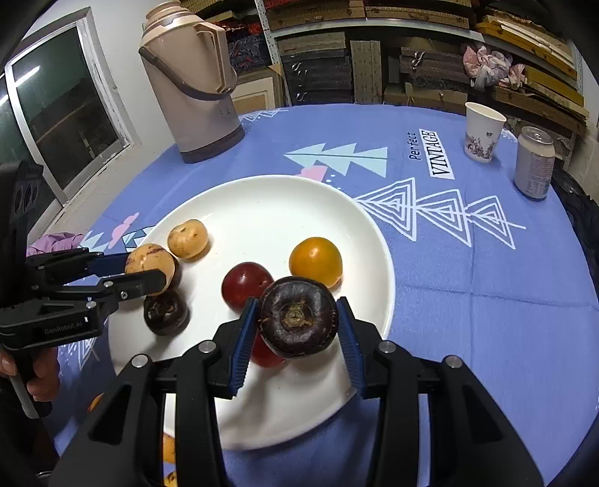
deeper object, the spot at (281, 60) vs the spot at (122, 333): The spot at (281, 60).
foreground pick, the spot at (333, 331) vs the spot at (303, 226): The spot at (333, 331).
the spot at (319, 175) vs the spot at (147, 241) farther: The spot at (319, 175).
the spot at (386, 159) distance to camera: 11.6 inches.
true distance the spot at (281, 60) to the spot at (333, 331): 56.9 inches.
3D dist the spot at (122, 333) to the spot at (319, 175): 11.6 inches.
